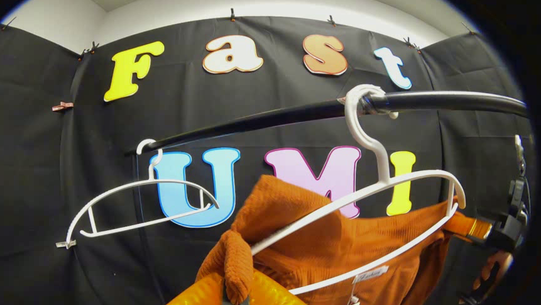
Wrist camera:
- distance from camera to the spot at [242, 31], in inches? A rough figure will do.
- 30 in
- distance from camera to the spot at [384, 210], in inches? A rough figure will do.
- 27 in
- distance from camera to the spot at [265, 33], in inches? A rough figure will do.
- 30 in
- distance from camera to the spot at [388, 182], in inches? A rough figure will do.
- 6 in
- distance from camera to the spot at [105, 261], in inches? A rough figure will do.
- 22 in
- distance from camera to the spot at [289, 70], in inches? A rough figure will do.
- 29 in
